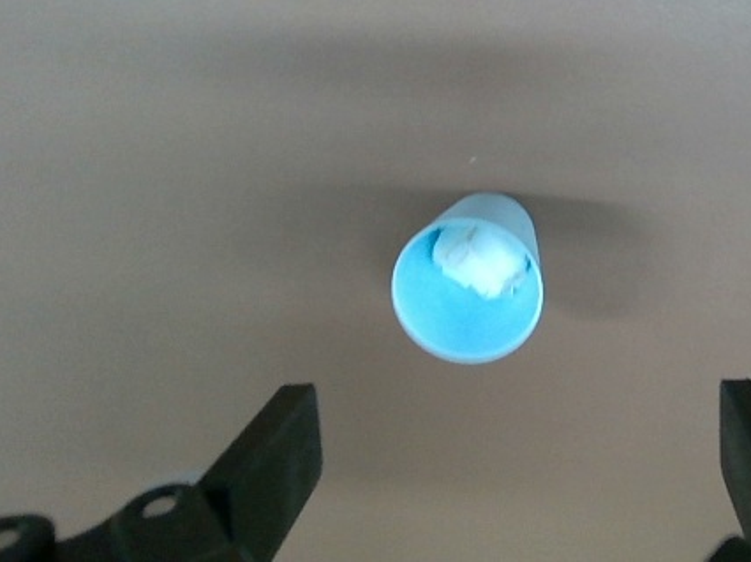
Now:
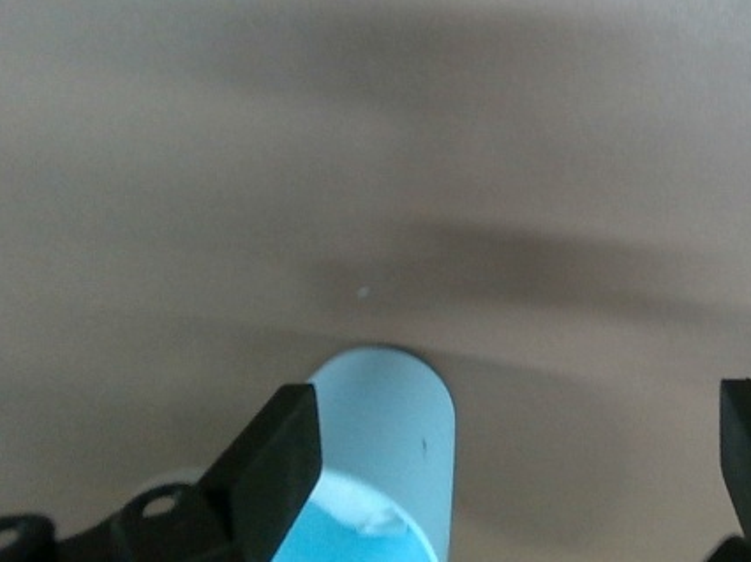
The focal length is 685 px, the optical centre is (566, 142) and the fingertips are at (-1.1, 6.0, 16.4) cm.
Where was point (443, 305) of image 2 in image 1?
[523, 163]
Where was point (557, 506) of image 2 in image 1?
[605, 290]
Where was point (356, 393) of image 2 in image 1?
[479, 209]
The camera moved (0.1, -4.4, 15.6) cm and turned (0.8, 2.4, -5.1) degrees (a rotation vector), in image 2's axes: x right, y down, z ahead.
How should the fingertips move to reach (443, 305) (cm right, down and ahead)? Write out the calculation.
Same point in image 1: (523, 163)
Lens distortion: small
With the camera's turn undone = (523, 163) rotated by (-0.8, -2.4, 5.1) degrees = (492, 167)
Disparity in y = 167 − 305 = -138 px
Pixels from centre = 167 − 142 = 25 px
Depth = (focal length × move down − pixels from centre × move ahead) ÷ disparity = (685 × (-4.4) − 25 × 15.6) ÷ (-138) = (-3014 − 390) ÷ (-138) = -3404 ÷ (-138) = 24.7 cm
Right of the camera = (x − centre x) × depth ÷ focal length = (443 − 566) × 24.7 ÷ 685 = -4.4 cm
Down from the camera = (y − centre y) × depth ÷ focal length = (305 − 142) × 24.7 ÷ 685 = 5.9 cm
From the fingertips = (right, down, depth) − fingertips = (-4.4, 5.9, 24.7) − (-1.1, 6.0, 16.4) = (-3.3, -0.1, 8.3) cm
Would closing now pinch that exact spot? no
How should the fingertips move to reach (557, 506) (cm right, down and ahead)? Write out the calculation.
Same point in image 1: (605, 290)
Lens distortion: small
With the camera's turn undone = (605, 290) rotated by (-0.8, -2.4, 5.1) degrees = (563, 301)
Disparity in y = 301 − 506 = -205 px
Pixels from centre = 301 − 142 = 159 px
Depth = (focal length × move down − pixels from centre × move ahead) ÷ disparity = (685 × (-4.4) − 159 × 15.6) ÷ (-205) = (-3014 − 2480.4) ÷ (-205) = -5494.4 ÷ (-205) = 26.8 cm
Right of the camera ≈ -0.3 cm
Down from the camera ≈ 14.4 cm
From the fingertips = (right, down, depth) − fingertips = (-0.3, 14.4, 26.8) − (-1.1, 6.0, 16.4) = (0.8, 8.4, 10.4) cm
Would closing now pinch that exact spot? no
